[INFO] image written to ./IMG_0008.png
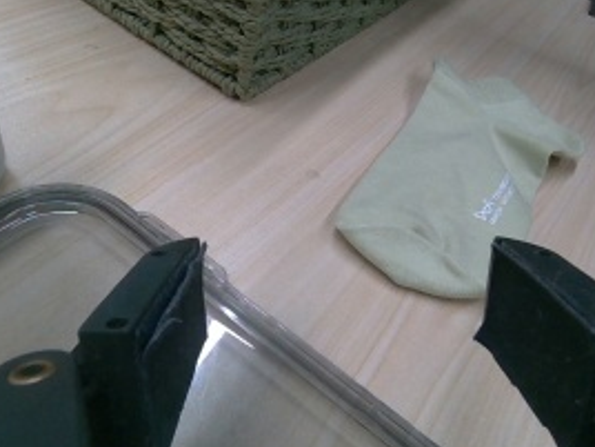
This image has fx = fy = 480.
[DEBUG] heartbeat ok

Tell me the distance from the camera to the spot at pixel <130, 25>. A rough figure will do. 25 centimeters
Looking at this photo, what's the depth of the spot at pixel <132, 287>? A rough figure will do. 8 centimeters
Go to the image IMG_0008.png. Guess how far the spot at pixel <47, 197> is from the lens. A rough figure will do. 17 centimeters
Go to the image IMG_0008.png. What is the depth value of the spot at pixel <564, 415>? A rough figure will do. 8 centimeters
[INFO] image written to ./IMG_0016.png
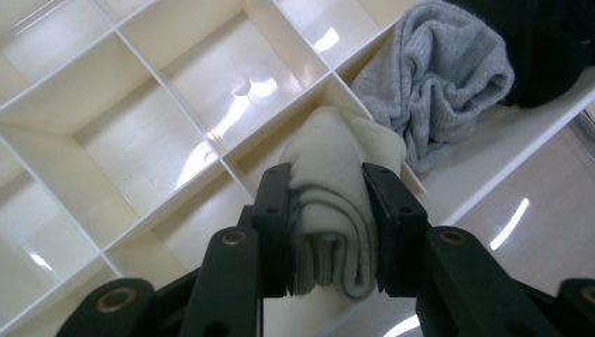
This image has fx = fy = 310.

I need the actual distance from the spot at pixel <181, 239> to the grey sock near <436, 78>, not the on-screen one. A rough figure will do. 14 centimeters
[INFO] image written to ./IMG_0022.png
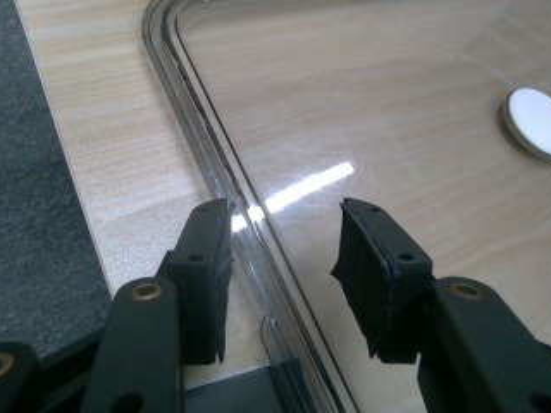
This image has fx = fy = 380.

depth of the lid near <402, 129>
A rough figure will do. 15 centimeters
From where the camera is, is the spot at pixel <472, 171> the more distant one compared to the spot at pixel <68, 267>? no
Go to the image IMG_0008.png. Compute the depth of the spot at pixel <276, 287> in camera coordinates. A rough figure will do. 17 centimeters
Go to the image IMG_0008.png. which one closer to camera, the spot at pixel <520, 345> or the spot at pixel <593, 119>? the spot at pixel <520, 345>
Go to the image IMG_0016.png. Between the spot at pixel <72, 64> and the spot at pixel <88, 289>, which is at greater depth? the spot at pixel <88, 289>
